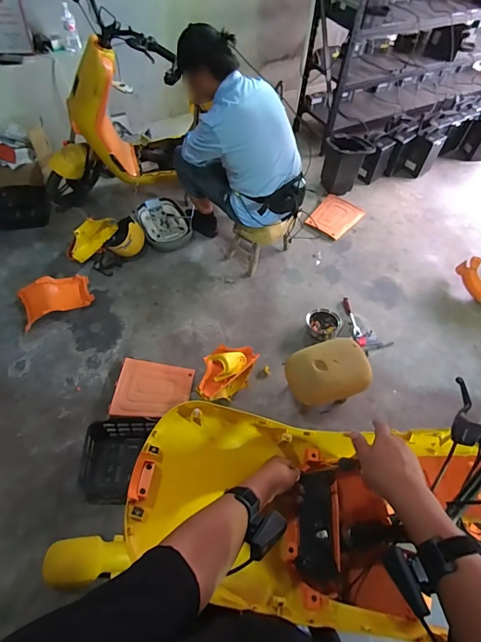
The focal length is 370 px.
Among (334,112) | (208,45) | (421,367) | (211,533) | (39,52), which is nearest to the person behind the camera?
(211,533)

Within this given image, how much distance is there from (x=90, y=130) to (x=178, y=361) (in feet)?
3.903

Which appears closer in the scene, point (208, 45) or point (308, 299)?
point (208, 45)

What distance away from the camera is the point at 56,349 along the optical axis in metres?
1.776

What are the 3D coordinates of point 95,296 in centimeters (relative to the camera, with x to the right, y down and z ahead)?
(-74.5, -12.5, 192.7)

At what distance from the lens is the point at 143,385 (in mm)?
1683

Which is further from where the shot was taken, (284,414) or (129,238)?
(129,238)

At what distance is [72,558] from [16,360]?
2.999ft

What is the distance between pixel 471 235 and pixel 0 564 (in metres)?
2.892

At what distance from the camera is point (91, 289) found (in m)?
1.946

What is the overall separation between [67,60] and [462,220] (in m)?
2.633

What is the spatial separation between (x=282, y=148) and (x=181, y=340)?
0.971 meters

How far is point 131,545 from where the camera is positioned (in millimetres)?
560

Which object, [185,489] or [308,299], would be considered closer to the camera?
[185,489]

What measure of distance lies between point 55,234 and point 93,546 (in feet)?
5.150

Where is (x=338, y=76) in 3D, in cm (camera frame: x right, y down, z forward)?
(60.8, -151.6, 232.6)

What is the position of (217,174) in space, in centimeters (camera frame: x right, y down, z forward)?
(-11.3, -71.4, 182.4)

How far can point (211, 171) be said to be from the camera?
1838 millimetres

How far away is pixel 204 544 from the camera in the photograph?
46.3 cm

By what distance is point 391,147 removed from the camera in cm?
244.4

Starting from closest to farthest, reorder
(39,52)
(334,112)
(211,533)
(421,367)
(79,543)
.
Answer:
(211,533) < (79,543) < (421,367) < (39,52) < (334,112)

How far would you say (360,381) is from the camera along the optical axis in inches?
58.93

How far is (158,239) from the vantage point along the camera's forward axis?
2.097m
